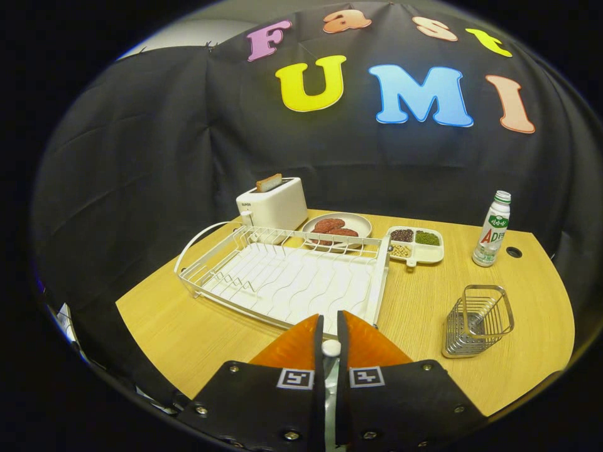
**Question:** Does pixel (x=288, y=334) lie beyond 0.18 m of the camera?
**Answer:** No.

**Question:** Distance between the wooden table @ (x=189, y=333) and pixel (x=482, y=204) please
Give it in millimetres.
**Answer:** 984 mm.

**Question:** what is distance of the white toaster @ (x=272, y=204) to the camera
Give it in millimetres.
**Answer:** 530 mm.

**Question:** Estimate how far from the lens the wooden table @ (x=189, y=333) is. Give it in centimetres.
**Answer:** 31.8 cm.

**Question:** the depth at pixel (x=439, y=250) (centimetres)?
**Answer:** 41.4 cm.

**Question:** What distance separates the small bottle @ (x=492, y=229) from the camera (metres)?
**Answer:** 0.290 m.

